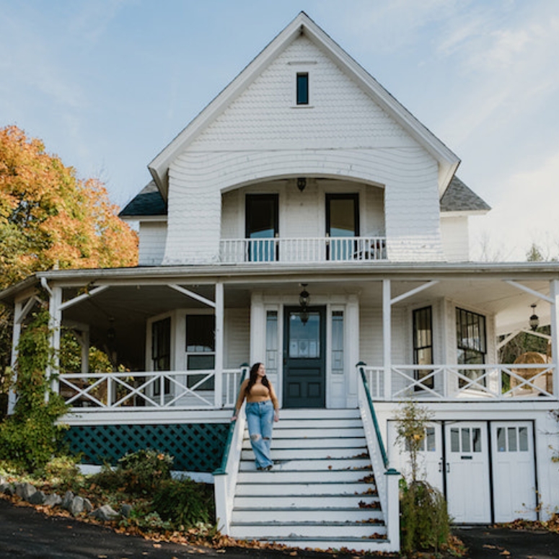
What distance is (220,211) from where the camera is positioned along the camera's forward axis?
59.9 ft

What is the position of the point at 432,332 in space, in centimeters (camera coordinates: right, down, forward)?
(335, 117, 1823)

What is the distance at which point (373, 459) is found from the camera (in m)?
12.8

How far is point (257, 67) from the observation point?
60.5ft

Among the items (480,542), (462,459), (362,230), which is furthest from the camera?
(362,230)

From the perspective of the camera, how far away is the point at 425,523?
11.4 meters

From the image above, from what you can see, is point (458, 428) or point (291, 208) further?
point (291, 208)

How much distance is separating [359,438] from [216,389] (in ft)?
9.70

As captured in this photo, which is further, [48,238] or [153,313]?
[48,238]

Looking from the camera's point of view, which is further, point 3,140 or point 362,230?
point 3,140

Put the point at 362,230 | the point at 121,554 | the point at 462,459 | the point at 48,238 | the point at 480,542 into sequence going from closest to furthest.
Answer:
the point at 121,554 → the point at 480,542 → the point at 462,459 → the point at 362,230 → the point at 48,238

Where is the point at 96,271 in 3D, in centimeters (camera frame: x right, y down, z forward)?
(-349, -15, 1584)

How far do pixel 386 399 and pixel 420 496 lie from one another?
12.6 ft

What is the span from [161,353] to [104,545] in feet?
30.8

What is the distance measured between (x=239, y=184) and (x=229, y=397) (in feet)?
15.4

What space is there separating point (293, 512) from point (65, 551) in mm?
3387

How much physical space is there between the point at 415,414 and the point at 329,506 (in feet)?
7.96

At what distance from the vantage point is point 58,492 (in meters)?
13.5

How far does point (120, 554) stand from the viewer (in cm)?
1017

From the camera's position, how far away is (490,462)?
1535cm

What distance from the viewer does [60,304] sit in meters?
16.2

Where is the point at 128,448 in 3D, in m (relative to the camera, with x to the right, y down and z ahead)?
(-2.80, 3.13, 15.44)

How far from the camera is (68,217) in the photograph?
2616 centimetres
